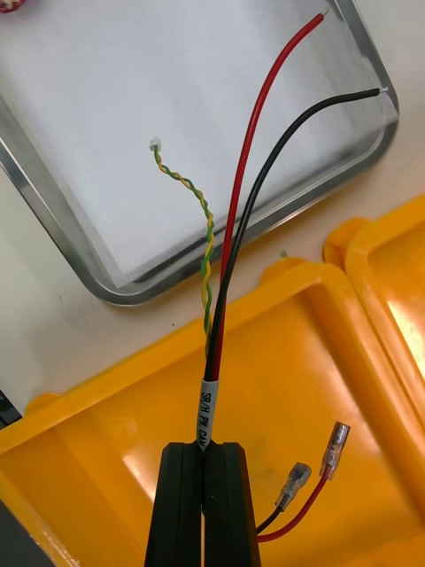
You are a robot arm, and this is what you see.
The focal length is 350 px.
(1) Let me know whether the spot at pixel (57, 381) is farther from the camera than 0.6 m.
Solution: No
(2) Tell me if the spot at pixel (85, 469) is nearer to the camera than 0.7 m.
Solution: Yes
(3) What distance is the spot at pixel (278, 489) from the camera at?
Solution: The camera is 0.336 m from the spot at pixel (278, 489).
(4) The spot at pixel (409, 83) or the spot at pixel (363, 425): which one is farther away from the camera?
Solution: That's the spot at pixel (363, 425).
(5) closest to cam between the spot at pixel (310, 103) and the spot at pixel (138, 492)?
Solution: It's the spot at pixel (310, 103).
(6) The spot at pixel (57, 381) to the spot at pixel (310, 103), how far?
Solution: Straight line: 0.313 m.
